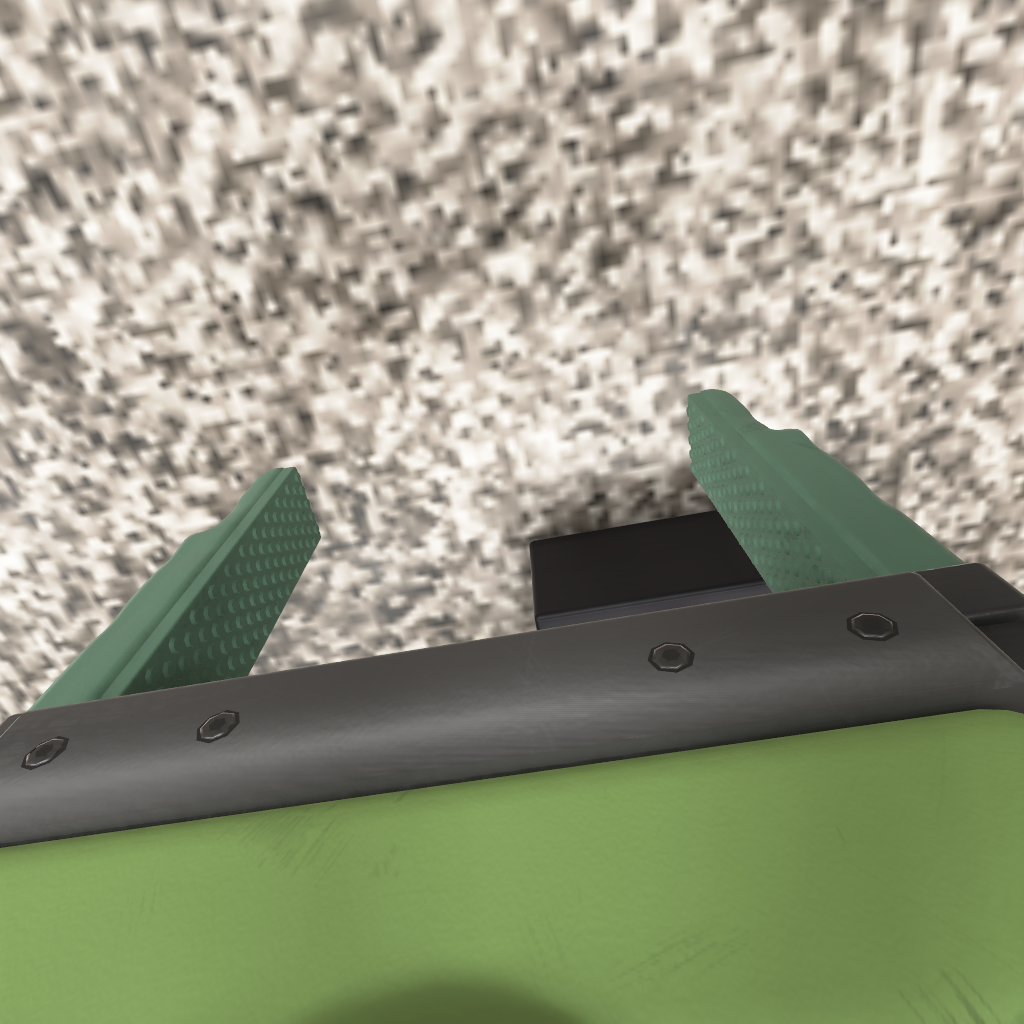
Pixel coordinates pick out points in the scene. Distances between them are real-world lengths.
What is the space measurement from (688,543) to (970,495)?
0.366ft

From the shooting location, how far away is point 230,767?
66 millimetres

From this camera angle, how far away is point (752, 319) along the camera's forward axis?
8.23 inches

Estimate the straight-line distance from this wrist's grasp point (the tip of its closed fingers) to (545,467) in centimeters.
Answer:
4.9

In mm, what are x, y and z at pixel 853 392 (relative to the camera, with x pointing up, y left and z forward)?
(41, -117, 220)

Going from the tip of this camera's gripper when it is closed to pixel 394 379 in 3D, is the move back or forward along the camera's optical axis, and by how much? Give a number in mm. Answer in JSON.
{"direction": "forward", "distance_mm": 31}

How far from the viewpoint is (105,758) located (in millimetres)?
71

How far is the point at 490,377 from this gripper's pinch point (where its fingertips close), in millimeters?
46

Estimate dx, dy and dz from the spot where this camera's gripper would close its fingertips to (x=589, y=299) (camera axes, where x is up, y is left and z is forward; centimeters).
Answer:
(5.6, -3.0, 2.1)

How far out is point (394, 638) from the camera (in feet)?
0.869

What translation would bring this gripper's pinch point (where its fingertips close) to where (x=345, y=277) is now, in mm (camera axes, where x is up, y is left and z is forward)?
(61, 47, 17)

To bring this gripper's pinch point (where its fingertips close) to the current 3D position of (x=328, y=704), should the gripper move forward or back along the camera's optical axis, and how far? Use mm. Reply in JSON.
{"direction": "back", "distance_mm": 114}

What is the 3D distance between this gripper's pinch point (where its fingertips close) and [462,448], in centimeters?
4.6

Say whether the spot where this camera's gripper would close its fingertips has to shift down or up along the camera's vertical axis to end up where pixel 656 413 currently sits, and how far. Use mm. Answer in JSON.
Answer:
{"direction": "up", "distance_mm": 22}

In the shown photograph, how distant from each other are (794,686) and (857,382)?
19.1cm

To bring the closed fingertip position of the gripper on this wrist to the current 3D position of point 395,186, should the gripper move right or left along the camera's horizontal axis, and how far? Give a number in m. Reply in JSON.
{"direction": "left", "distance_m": 0.030}

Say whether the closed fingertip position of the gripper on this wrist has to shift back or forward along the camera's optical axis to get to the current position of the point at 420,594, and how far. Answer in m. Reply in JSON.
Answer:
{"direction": "forward", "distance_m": 0.070}

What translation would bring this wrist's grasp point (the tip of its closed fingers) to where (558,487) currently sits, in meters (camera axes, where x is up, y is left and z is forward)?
(-0.003, -0.022, 0.050)

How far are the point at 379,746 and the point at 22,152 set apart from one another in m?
0.218

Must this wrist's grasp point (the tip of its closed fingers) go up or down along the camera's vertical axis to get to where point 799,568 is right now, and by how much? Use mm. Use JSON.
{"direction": "down", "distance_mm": 22}
